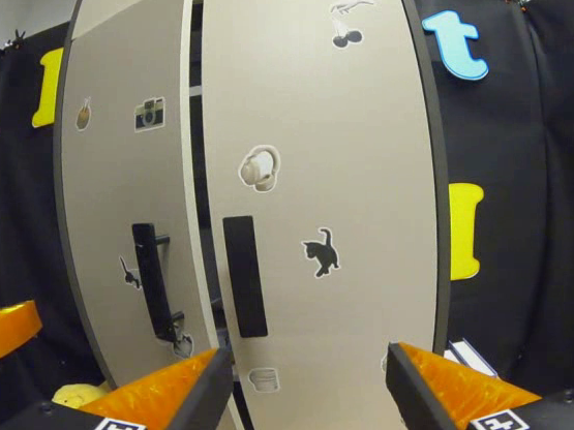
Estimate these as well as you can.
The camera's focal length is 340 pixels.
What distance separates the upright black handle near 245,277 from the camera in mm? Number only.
370
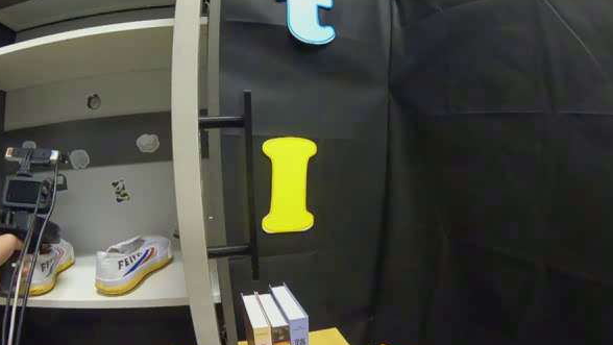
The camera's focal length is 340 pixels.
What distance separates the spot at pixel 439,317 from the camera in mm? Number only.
884
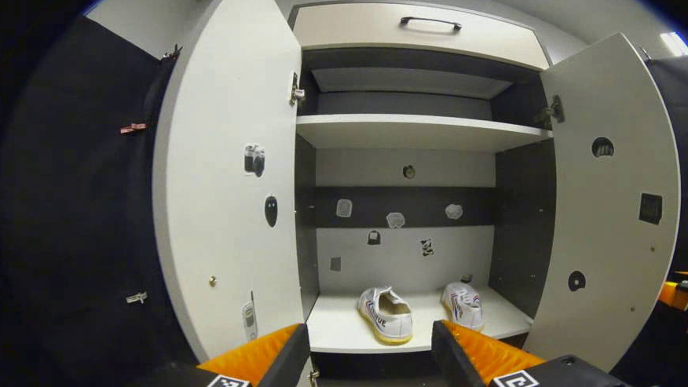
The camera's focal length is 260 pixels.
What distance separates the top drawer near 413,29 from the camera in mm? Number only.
370
